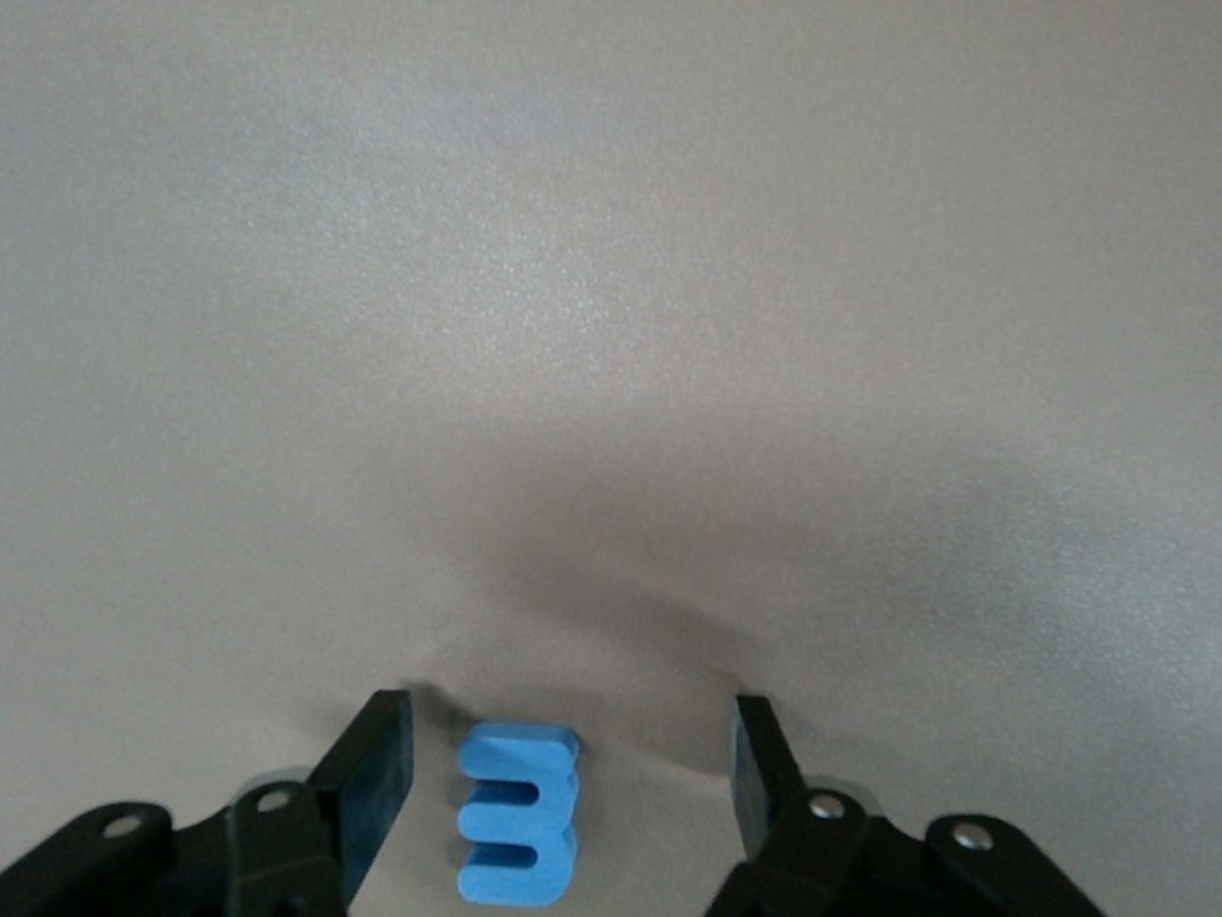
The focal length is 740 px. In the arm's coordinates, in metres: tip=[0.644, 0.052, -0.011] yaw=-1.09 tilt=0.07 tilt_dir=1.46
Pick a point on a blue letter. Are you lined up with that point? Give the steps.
Blue letter: pixel (518, 812)
Where the gripper would land: (570, 746)
Gap right in the image: about -0.010 m
Gap up in the image: about -0.008 m
Image right, in the arm's axes = (cos(yaw), sin(yaw)) = (cos(-1.09), sin(-1.09)) = (0.462, -0.887)
Image up, in the arm's axes = (-sin(yaw), cos(yaw)) = (0.887, 0.462)
Move = gap right * image right + gap up * image up = -0.010 * (0.462, -0.887) + (-0.008) * (0.887, 0.462) = (-0.012, 0.005) m
Goal = tip + move = (0.644, 0.052) + (-0.012, 0.005) = (0.632, 0.057) m
Length of the move = sqrt((-0.012)^2 + 0.005^2) = 0.013 m
Lined up (within 0.02 m)? 0.013 < 0.02, so yes
